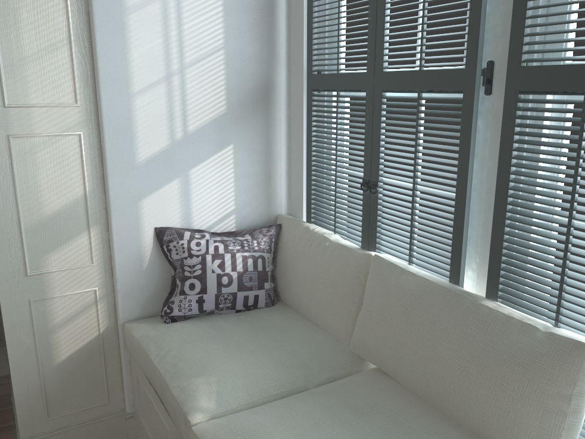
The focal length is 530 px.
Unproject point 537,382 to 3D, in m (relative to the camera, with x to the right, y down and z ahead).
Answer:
(0.57, 0.38, 1.23)

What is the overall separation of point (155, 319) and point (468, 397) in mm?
1251

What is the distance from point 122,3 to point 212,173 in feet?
2.33

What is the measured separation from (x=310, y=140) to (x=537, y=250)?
108 centimetres

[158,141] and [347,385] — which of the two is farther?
[158,141]

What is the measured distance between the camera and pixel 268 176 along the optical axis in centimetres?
234

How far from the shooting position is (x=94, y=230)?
2039 mm

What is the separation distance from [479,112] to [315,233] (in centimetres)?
85

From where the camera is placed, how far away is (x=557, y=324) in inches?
50.8

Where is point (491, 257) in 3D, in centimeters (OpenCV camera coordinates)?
(54, 10, 144)

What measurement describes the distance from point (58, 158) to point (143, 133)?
0.32 m

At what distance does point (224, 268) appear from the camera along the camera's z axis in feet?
6.88

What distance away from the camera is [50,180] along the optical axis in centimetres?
193

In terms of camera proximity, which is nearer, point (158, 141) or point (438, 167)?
point (438, 167)

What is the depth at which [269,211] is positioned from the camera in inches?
93.5

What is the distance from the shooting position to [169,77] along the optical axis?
203cm

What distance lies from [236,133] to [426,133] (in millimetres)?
897

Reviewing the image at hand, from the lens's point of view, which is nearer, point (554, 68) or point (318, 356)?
point (554, 68)

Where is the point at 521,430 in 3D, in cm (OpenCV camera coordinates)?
(54, 50, 125)

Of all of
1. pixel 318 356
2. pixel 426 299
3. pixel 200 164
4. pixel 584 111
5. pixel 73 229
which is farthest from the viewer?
pixel 200 164

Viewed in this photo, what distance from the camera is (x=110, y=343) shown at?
7.11 feet

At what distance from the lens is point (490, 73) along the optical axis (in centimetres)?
143

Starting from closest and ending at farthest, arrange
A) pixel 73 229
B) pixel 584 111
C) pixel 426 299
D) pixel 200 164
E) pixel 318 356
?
pixel 584 111, pixel 426 299, pixel 318 356, pixel 73 229, pixel 200 164
